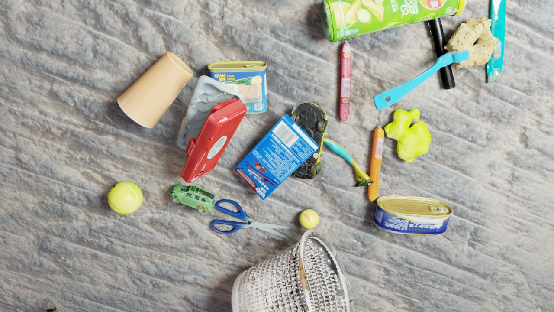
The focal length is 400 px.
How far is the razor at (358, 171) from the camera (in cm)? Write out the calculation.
Opposite edges: (329, 139), (364, 185)
Actual size parallel to the image plane ≈ 11.3 cm
Size in the image = sqrt((364 - 329)^2 + (185 - 139)^2) = 58 px
Depth = focal length * actual size / size in the image = 400 * 11.3 / 58 = 77.9 cm
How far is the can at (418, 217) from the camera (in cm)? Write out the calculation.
Opposite edges: (374, 212), (449, 219)
Actual size parallel to the image plane ≈ 14.9 cm
Size in the image = sqrt((449 - 374)^2 + (219 - 212)^2) = 75 px
Depth = focal length * actual size / size in the image = 400 * 14.9 / 75 = 79.5 cm
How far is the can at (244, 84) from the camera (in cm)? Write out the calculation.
Opposite edges: (207, 66), (266, 66)
Actual size parallel to the image plane ≈ 10.5 cm
Size in the image = 266 - 207 = 59 px
Depth = focal length * actual size / size in the image = 400 * 10.5 / 59 = 71.2 cm
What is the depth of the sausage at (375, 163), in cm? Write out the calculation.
Opposite edges: (379, 126), (371, 201)
Actual size parallel to the image plane ≈ 14.9 cm
Size in the image = sqrt((379 - 371)^2 + (201 - 126)^2) = 75 px
Depth = focal length * actual size / size in the image = 400 * 14.9 / 75 = 79.5 cm
